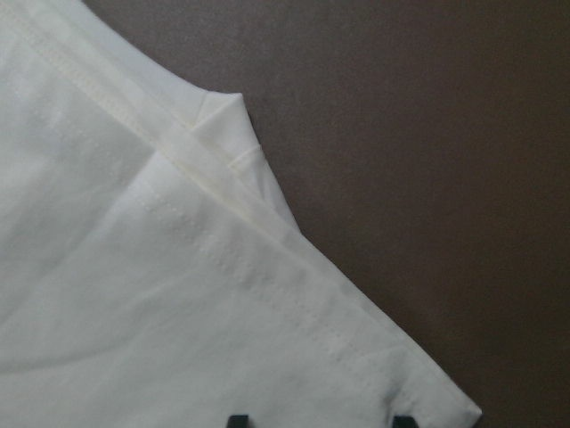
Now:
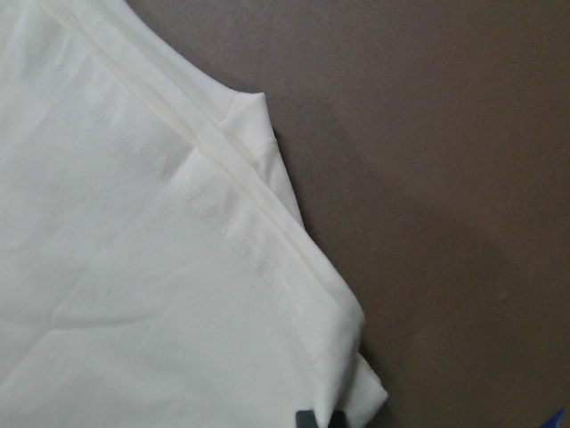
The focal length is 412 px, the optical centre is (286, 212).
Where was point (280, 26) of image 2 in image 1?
[293, 33]
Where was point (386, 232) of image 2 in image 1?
[426, 272]
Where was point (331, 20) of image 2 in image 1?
[352, 27]
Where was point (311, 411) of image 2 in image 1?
out of view
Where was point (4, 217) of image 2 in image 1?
out of view
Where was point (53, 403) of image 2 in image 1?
out of view
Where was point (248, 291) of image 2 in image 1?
[260, 350]
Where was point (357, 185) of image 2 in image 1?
[389, 216]
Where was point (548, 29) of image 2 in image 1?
out of view
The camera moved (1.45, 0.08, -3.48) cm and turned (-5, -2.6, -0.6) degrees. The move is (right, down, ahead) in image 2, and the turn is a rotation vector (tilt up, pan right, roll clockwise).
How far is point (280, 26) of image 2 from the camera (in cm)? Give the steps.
Match in image 1: (293, 33)
Lens distortion: small
Without the rotation = (293, 33) rotated by (5, 2.6, 0.6) degrees = (315, -12)
Disparity in y = -12 - 26 = -38 px
Pixels from centre = -12 - 212 = -224 px
Depth = (focal length * move down - pixels from centre * move ahead) / disparity = (412 * 0.08 - (-224) * (-3.48)) / (-38) = (32.96 - 779.52) / (-38) = -746.56 / (-38) = 19.6 cm
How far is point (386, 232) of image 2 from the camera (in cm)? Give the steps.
Match in image 1: (426, 272)
Lens distortion: small
Without the rotation = (426, 272) rotated by (5, 2.6, 0.6) degrees = (445, 238)
Disparity in x = 445 - 386 = 59 px
Pixels from centre = 445 - 286 = 159 px
Depth = (focal length * move right - pixels from centre * move ahead) / disparity = (412 * 1.45 - 159 * (-3.48)) / 59 = (597.4 - (-553.32)) / 59 = 1150.72 / 59 = 19.5 cm
